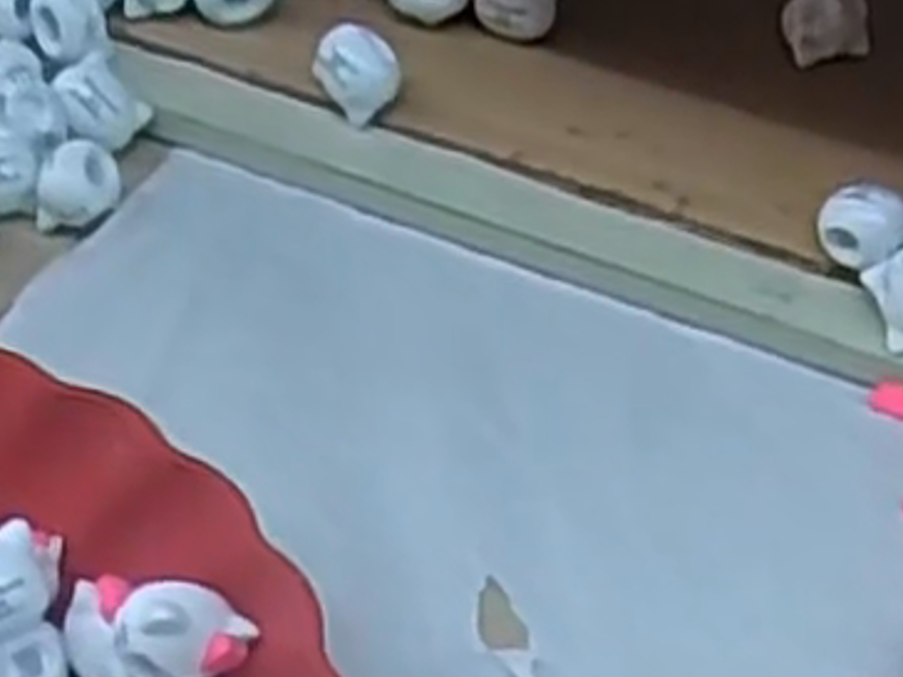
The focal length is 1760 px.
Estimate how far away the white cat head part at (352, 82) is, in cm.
51.0
